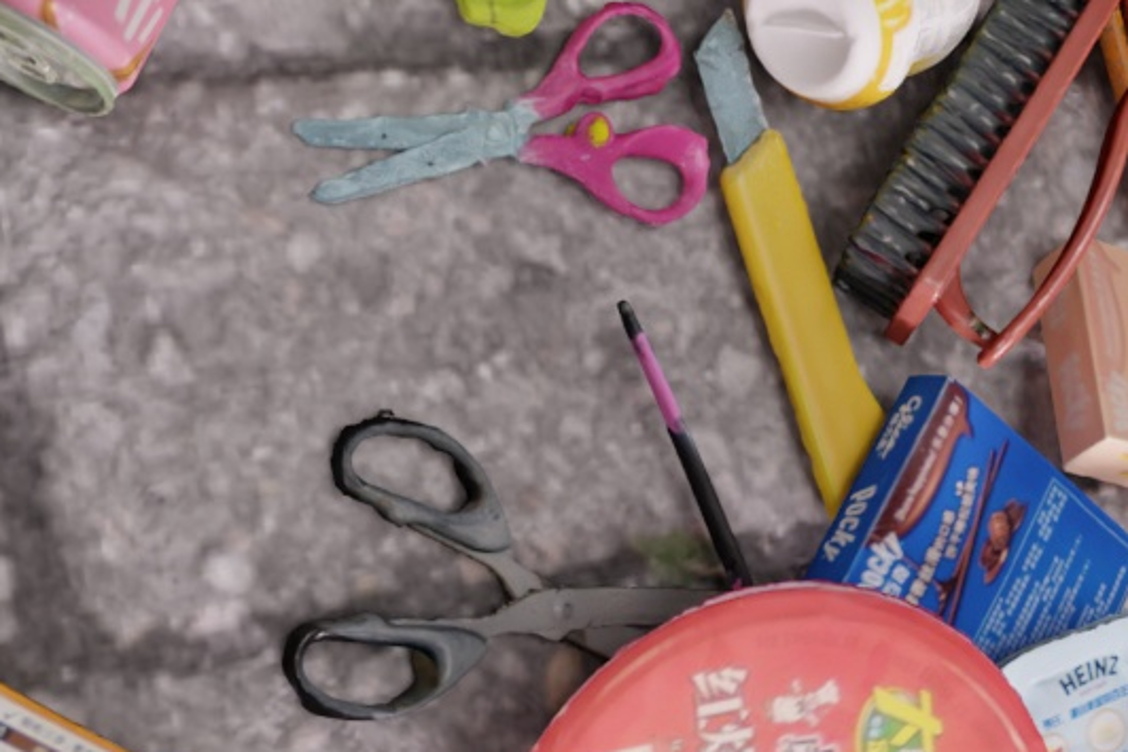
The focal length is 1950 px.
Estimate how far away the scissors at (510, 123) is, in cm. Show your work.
Opposite edges: (297, 136), (673, 31)
Real size across the view ≈ 11.9 cm
Size in pixels = √((673 - 297)² + (136 - 31)²) = 390 px
Depth = focal length × real size / size in pixels = 1950 × 11.9 / 390 = 59.5 cm
